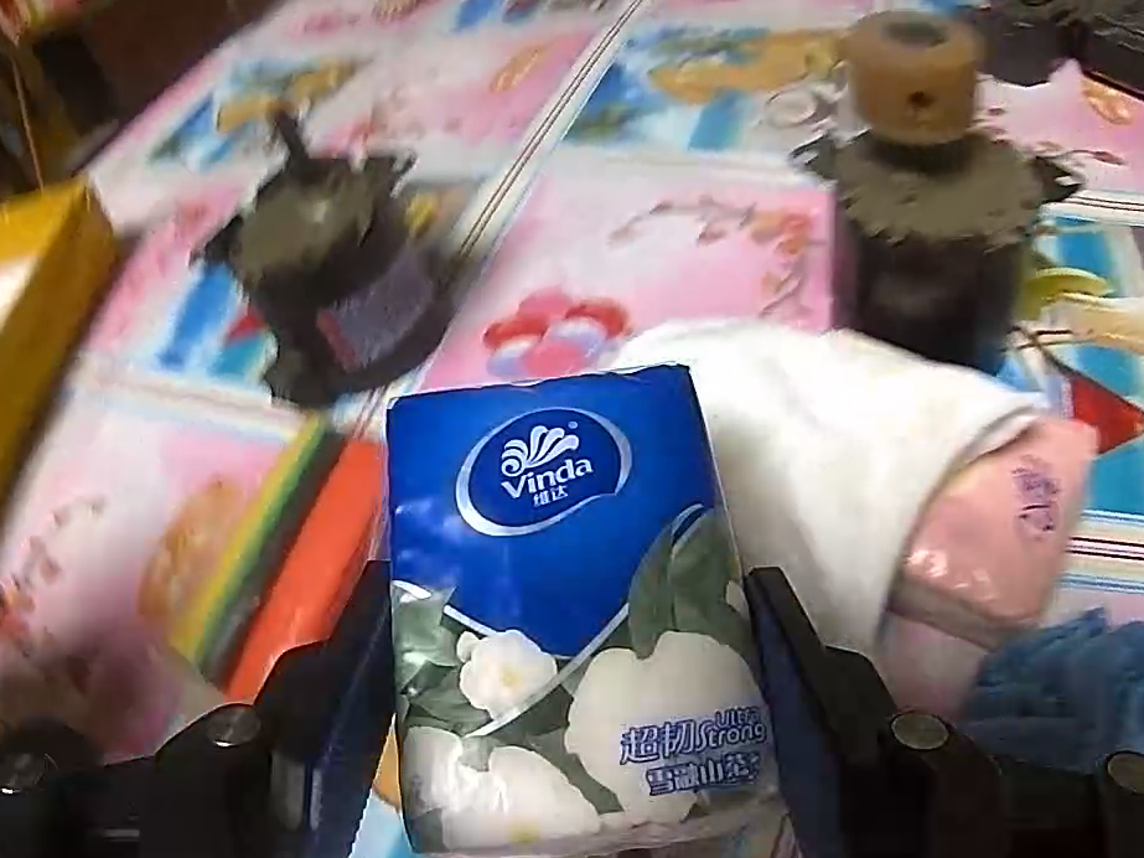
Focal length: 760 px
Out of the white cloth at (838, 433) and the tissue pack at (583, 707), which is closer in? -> tissue pack
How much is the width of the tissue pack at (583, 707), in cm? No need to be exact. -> 5
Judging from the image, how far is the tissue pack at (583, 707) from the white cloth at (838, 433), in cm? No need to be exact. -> 9
